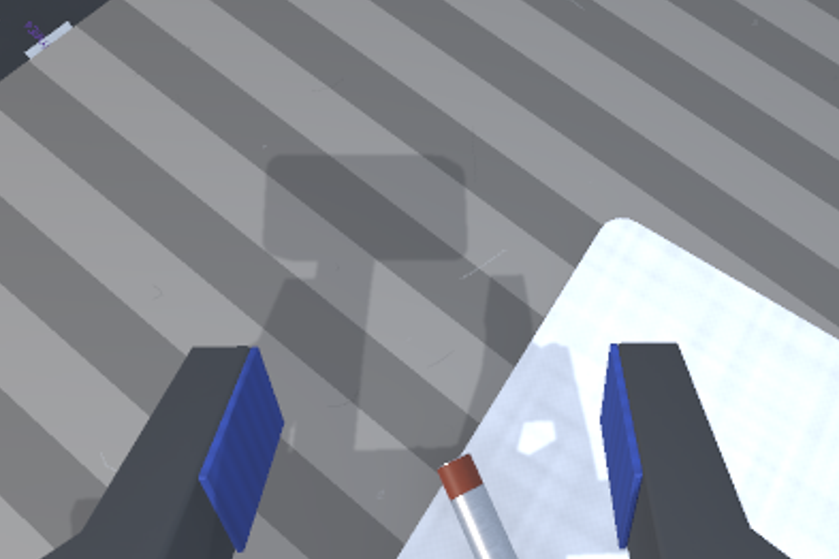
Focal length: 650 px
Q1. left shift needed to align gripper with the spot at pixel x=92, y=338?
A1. yes

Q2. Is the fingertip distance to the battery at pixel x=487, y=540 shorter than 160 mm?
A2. yes

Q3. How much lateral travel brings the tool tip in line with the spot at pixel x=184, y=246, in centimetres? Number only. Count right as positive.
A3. -9.1

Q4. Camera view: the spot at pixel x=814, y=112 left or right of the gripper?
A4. right

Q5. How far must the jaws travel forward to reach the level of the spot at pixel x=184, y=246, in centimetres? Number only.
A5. 10.1

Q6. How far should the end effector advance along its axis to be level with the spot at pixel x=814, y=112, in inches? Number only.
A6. 6.4

